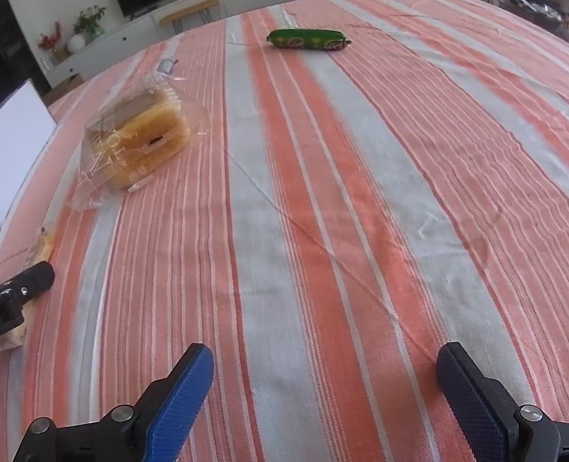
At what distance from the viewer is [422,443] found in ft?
0.286

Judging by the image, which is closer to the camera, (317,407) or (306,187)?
(317,407)

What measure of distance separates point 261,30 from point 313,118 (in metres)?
0.284

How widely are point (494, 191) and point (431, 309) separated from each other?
82mm

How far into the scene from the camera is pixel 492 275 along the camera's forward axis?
11.9 cm

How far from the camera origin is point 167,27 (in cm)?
219.1

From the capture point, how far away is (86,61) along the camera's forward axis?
220.0 centimetres

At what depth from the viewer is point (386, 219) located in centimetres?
15.0

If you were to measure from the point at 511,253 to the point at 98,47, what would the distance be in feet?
10.409

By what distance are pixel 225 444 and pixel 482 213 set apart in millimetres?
159

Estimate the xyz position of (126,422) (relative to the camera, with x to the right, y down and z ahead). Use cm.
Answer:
(-4.3, 4.8, 6.5)

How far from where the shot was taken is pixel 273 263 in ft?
0.489

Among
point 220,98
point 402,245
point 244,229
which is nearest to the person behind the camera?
point 402,245

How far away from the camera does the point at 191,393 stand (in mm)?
93

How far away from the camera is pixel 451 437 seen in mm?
85

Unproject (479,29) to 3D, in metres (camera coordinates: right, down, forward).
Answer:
(0.250, -0.286, 0.312)

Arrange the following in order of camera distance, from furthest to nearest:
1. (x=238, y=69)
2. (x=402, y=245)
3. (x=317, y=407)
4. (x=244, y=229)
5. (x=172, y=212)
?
(x=238, y=69) → (x=172, y=212) → (x=244, y=229) → (x=402, y=245) → (x=317, y=407)

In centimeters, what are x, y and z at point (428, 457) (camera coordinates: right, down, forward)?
(4.9, 7.9, 8.3)

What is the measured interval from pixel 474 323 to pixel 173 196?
0.599 ft

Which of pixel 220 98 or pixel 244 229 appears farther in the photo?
pixel 220 98

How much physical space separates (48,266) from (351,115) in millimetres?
237

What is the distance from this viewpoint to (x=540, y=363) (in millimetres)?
90

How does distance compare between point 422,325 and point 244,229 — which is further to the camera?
point 244,229
